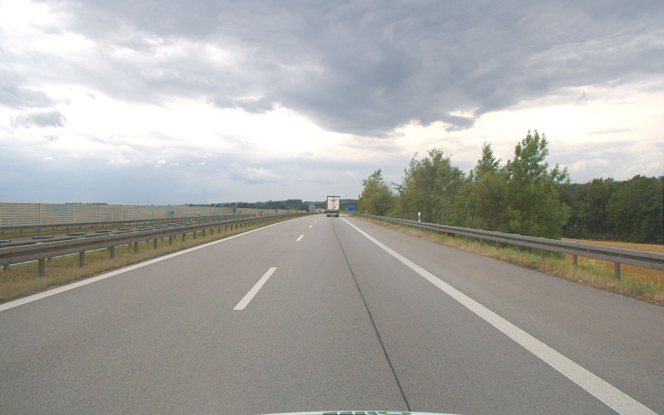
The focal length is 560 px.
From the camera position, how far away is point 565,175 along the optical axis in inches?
1347

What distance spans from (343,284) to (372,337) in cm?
450

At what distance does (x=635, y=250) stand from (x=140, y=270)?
1091cm

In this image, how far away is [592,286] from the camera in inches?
439

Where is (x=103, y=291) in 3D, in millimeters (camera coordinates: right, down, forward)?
(-4240, 1502, 10117)

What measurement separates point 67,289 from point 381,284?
5.93 m

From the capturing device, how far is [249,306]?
8581mm

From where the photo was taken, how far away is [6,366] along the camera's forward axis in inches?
207

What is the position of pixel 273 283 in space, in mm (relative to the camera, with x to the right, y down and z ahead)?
(-1275, 1515, 11190)

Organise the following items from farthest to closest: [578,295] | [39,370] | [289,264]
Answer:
[289,264] > [578,295] > [39,370]

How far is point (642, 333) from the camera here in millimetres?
6975

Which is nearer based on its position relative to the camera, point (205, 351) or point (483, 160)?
point (205, 351)

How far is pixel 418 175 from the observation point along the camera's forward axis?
46387 millimetres

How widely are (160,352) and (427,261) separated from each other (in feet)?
36.7

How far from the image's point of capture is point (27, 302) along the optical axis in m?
8.77

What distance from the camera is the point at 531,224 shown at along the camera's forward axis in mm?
34331

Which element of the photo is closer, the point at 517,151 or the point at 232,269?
the point at 232,269

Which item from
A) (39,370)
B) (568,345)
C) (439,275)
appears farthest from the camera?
(439,275)

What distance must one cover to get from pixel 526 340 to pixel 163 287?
6.87 m

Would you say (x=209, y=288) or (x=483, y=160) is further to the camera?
(x=483, y=160)

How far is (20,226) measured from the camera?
37005 mm

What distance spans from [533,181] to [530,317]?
2809cm

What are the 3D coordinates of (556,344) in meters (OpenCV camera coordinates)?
(2.50, 1.53, 6.38)
